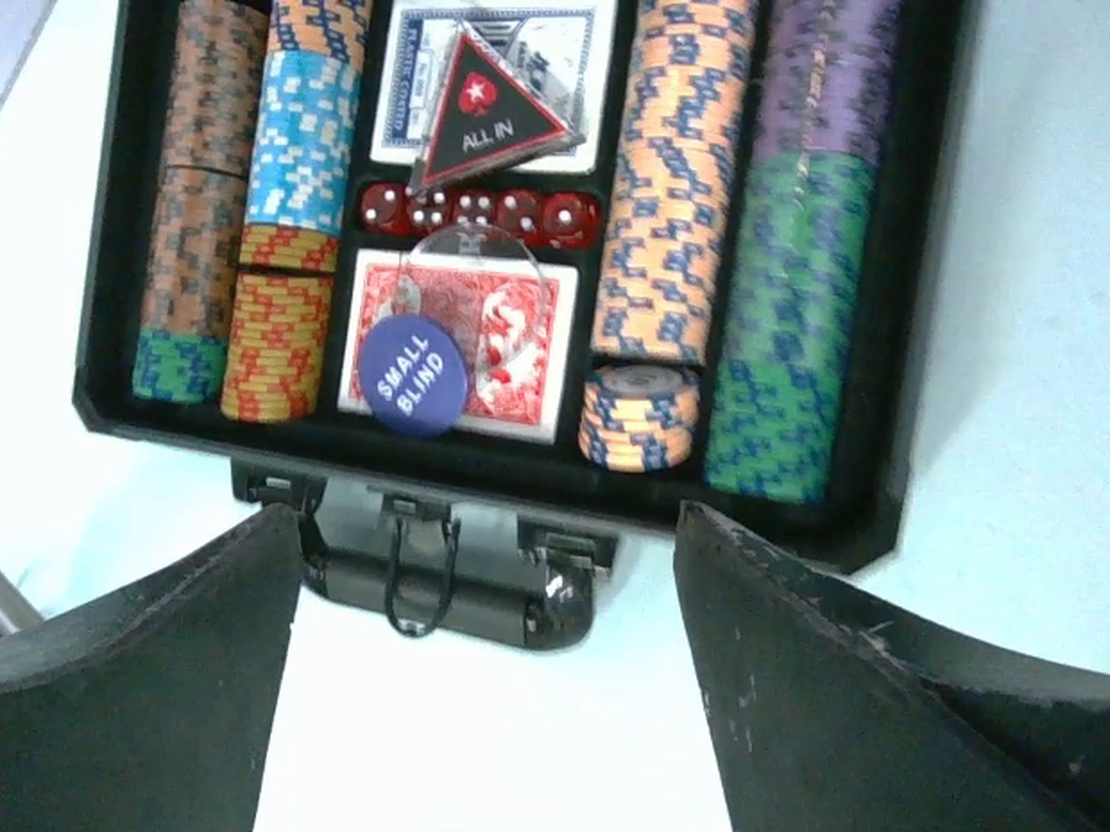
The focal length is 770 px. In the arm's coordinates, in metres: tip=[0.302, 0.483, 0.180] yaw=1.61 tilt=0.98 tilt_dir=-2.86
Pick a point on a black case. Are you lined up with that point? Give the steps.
Black case: pixel (579, 501)
Going straight down, the gripper lands at: (603, 499)
Gap right in the picture ≈ -0.008 m
Gap up in the picture ≈ -0.001 m
Picture right, in the arm's axes = (cos(yaw), sin(yaw)) = (cos(1.61), sin(1.61)) = (-0.039, 0.999)
Picture up, in the arm's axes = (-sin(yaw), cos(yaw)) = (-0.999, -0.039)
Move = gap right × picture right + gap up × picture up = -0.008 × (-0.039, 0.999) + (-0.001) × (-0.999, -0.039) = (0.001, -0.008) m
Goal = tip + move = (0.302, 0.483) + (0.001, -0.008) = (0.303, 0.475) m
Distance to move = √(0.001² + (-0.008)²) = 0.008 m
Lined up (within 0.02 m)? 0.008 < 0.02, so yes
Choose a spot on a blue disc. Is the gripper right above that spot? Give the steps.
Blue disc: pixel (410, 367)
Going straight down, the gripper lands at: (603, 499)
Gap right in the picture ≈ -0.072 m
Gap up in the picture ≈ 0.048 m
Picture right, in the arm's axes = (cos(yaw), sin(yaw)) = (cos(1.61), sin(1.61)) = (-0.039, 0.999)
Picture up, in the arm's axes = (-sin(yaw), cos(yaw)) = (-0.999, -0.039)
Move = gap right × picture right + gap up × picture up = -0.072 × (-0.039, 0.999) + 0.048 × (-0.999, -0.039) = (-0.045, -0.074) m
Goal = tip + move = (0.302, 0.483) + (-0.045, -0.074) = (0.257, 0.409) m
Distance to move = √((-0.045)² + (-0.074)²) = 0.087 m
Lined up (within 0.02 m)? 0.087 ≥ 0.02, so no
